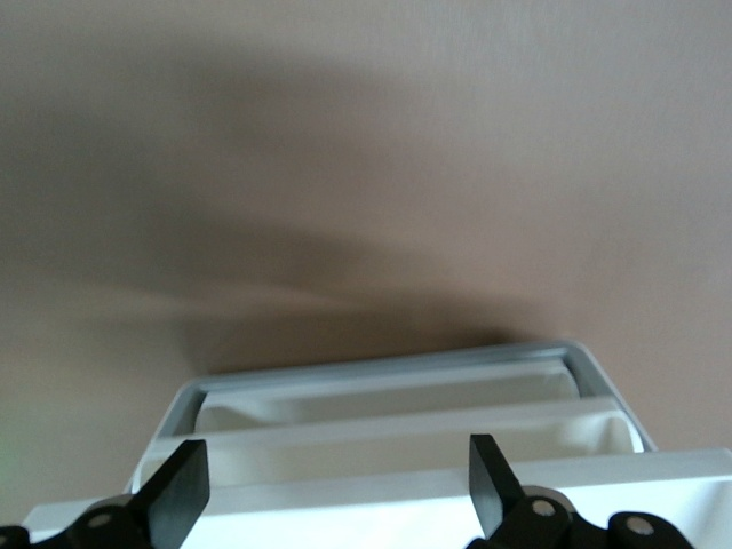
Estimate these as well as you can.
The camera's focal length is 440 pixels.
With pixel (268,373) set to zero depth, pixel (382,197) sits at -61 mm.
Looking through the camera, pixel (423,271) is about 282 mm away.
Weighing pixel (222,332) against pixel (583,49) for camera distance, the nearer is pixel (583,49).
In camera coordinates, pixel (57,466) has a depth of 386 mm.
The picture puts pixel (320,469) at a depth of 238 mm.
